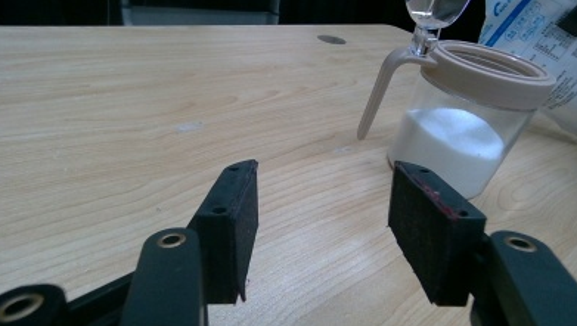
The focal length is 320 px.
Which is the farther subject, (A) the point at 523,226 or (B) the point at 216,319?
(A) the point at 523,226

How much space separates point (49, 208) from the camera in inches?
6.89

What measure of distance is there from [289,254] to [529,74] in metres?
0.194

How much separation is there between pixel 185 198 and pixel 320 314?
10.4 centimetres

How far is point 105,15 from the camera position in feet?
4.974

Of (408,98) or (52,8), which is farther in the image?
(52,8)

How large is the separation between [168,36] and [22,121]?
24.0cm

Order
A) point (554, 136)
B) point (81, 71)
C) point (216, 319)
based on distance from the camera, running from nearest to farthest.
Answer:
point (216, 319), point (81, 71), point (554, 136)

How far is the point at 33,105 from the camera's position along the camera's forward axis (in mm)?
252

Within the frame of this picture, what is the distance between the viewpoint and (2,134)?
0.718 ft

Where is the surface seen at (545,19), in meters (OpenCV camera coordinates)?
(0.253, -0.141, 0.311)

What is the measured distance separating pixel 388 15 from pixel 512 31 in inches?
47.53

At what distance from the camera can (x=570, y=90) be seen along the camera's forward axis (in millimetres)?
316

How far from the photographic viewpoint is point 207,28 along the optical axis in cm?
48.2

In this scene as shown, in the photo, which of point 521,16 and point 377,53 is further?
point 377,53

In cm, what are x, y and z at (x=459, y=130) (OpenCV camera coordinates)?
(11.1, -2.1, 20.6)

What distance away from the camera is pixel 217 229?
0.073 m

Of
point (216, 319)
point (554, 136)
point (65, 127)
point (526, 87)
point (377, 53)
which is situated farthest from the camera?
point (377, 53)

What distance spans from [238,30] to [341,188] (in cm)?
37.0

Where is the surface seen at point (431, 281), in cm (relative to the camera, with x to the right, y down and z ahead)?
(3.5, 2.9, 7.7)

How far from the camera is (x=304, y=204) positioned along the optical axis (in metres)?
0.208

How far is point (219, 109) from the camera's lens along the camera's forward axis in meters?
0.290

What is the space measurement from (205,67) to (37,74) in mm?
154
